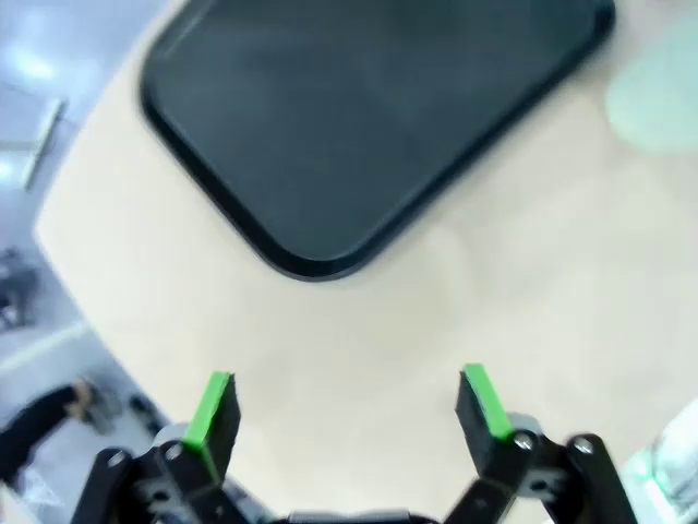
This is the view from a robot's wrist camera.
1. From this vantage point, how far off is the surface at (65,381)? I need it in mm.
1625 mm
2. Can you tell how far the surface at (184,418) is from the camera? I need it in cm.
34.4 cm
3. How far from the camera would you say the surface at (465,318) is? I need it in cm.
27.4 cm
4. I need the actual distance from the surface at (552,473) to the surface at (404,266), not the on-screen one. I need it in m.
0.200 m
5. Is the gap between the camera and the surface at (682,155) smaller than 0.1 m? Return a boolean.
False
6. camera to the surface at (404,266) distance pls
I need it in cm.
27.6 cm
